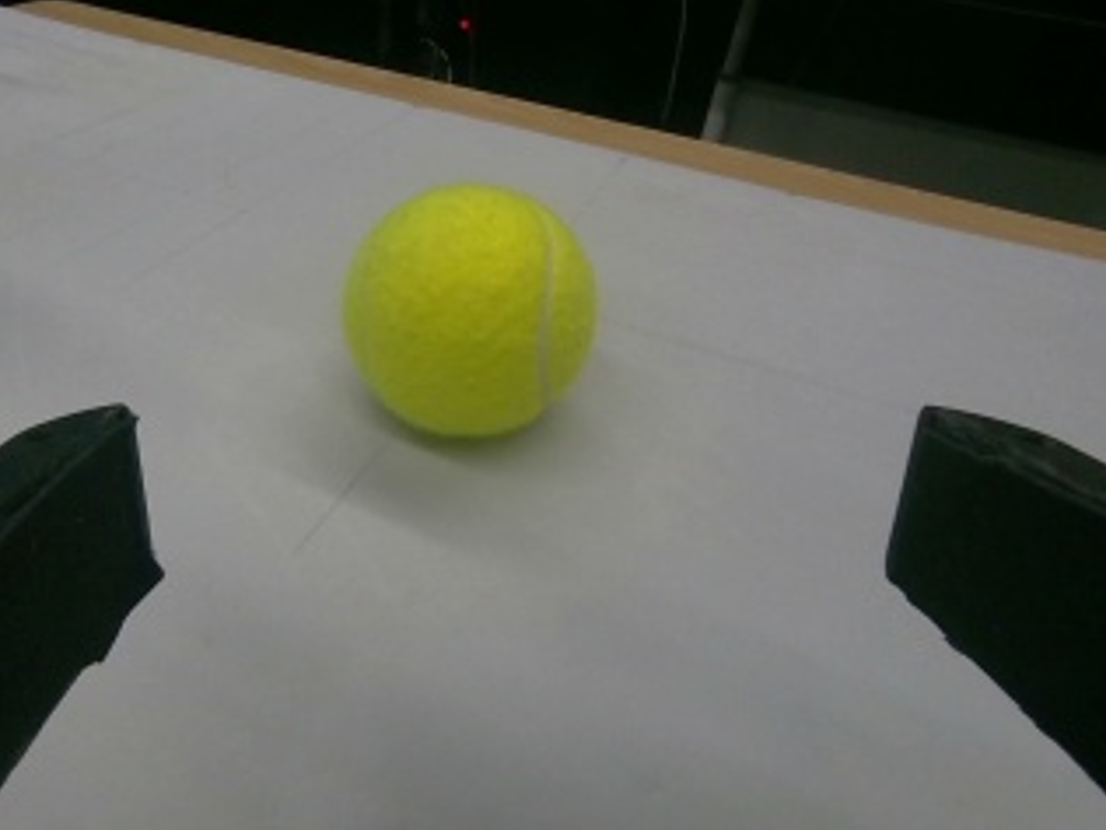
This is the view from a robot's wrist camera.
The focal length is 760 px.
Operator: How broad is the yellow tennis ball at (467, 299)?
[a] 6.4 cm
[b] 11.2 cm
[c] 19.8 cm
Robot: a
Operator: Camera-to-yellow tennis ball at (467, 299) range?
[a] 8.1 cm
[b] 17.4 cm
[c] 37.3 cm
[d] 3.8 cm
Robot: b
